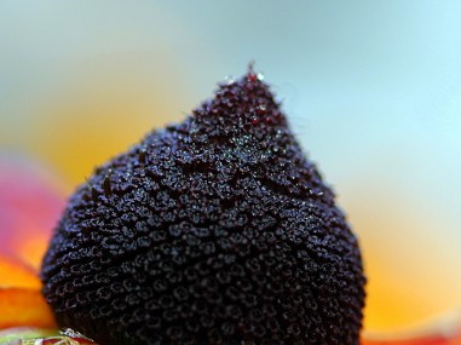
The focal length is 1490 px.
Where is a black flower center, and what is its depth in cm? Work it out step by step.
Location: (211, 246)
Opposite edges: (51, 241), (358, 251)
Size in the image = √((358 − 51)² + (251 − 241)²) = 307 px
Real size ≈ 1.8 cm
Depth = focal length × real size ÷ size in the image = 1490 × 1.8 ÷ 307 = 8.7 cm
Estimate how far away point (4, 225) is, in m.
0.118
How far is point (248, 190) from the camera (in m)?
0.085
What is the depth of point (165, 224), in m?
0.084
